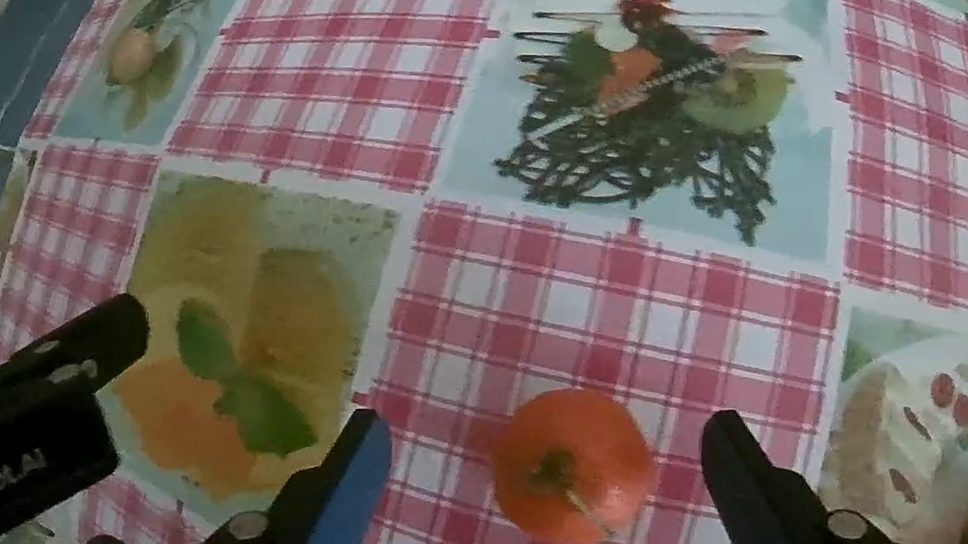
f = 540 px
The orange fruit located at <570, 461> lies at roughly 105 mm from the camera.
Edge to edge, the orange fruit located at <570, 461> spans 35 mm.
